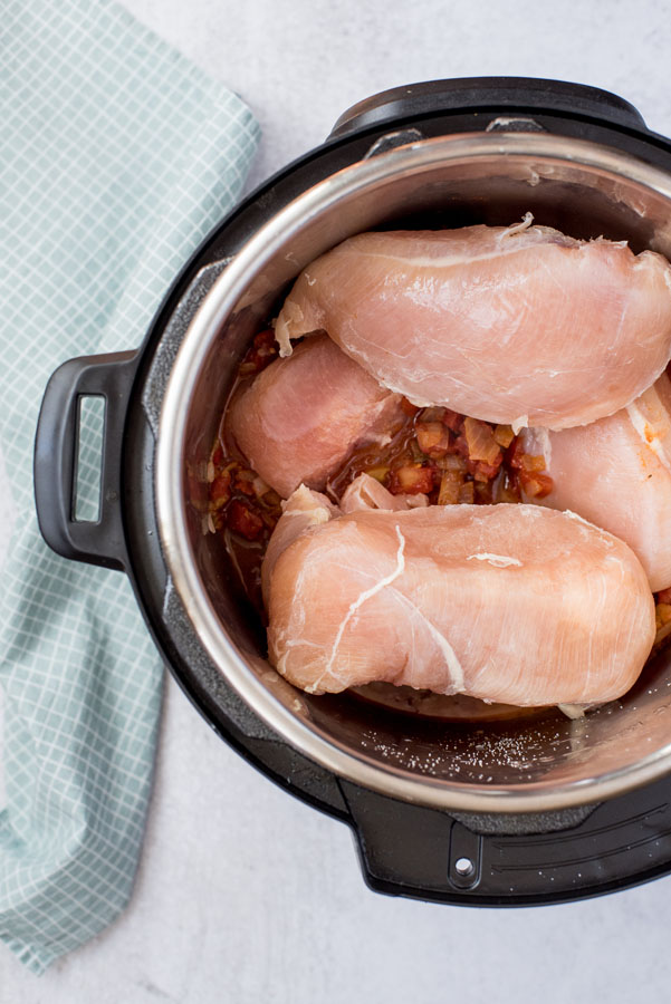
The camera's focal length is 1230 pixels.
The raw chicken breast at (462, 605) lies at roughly 47.0cm from the camera.
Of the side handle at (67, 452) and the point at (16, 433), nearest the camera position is the side handle at (67, 452).
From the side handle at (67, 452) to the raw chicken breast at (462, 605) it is 16.1cm.
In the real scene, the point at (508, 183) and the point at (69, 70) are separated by 23.0cm, point to point.
